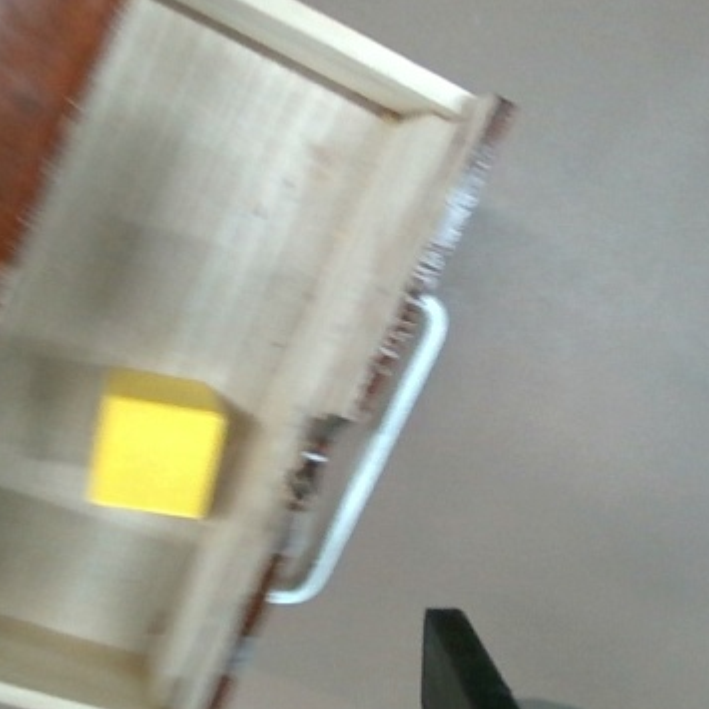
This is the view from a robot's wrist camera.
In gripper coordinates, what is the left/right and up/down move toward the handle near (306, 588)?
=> Right 4.0 cm, then down 6.7 cm
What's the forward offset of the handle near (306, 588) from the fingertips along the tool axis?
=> 20.1 cm
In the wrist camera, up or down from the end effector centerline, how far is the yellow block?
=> Up 1.6 cm
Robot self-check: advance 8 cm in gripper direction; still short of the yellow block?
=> Yes
